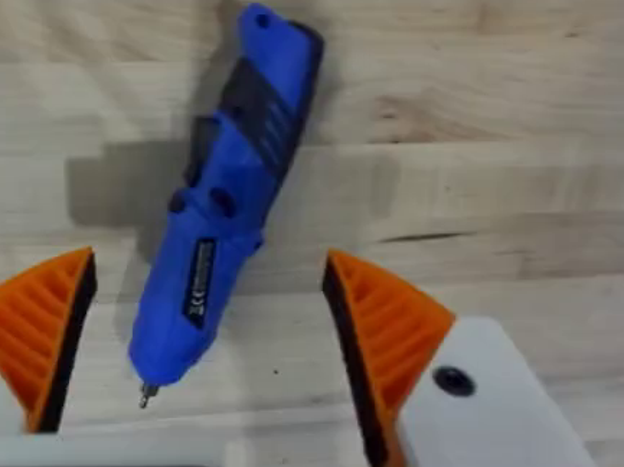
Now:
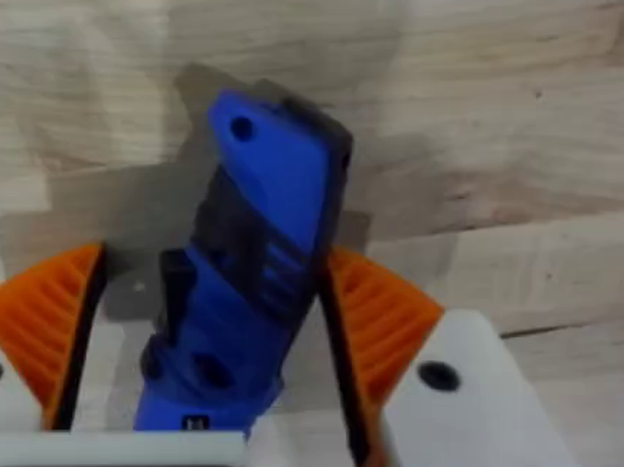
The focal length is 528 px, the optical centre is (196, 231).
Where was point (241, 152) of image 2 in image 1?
[260, 35]
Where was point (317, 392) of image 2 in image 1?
[284, 271]
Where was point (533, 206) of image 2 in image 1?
[436, 130]
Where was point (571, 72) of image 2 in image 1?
[455, 36]
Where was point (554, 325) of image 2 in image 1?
[453, 230]
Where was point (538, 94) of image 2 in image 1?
[436, 48]
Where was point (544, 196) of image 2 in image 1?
[442, 123]
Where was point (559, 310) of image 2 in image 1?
[456, 218]
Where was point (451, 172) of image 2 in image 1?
[383, 96]
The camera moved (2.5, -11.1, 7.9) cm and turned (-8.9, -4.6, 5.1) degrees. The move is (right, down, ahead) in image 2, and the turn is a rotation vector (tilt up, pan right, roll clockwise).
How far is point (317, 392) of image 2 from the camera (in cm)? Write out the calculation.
Same point in image 1: (284, 271)
Lens distortion: small
Without the rotation = (284, 271) rotated by (8.9, 4.6, -5.1) degrees = (328, 179)
Disparity in y = 179 - 392 = -213 px
Pixels from centre = 179 - 231 = -52 px
Depth = (focal length · move down - pixels from centre · move ahead) / disparity = (528 · (-11.1) - (-52) · 7.9) / (-213) = (-5860.8 - (-410.8)) / (-213) = -5450 / (-213) = 25.6 cm
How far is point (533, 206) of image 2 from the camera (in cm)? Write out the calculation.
Same point in image 1: (436, 130)
Lens distortion: small
Without the rotation = (436, 130) rotated by (8.9, 4.6, -5.1) degrees = (488, 10)
Disparity in y = 10 - 206 = -196 px
Pixels from centre = 10 - 231 = -221 px
Depth = (focal length · move down - pixels from centre · move ahead) / disparity = (528 · (-11.1) - (-221) · 7.9) / (-196) = (-5860.8 - (-1745.9)) / (-196) = -4114.9 / (-196) = 21.0 cm
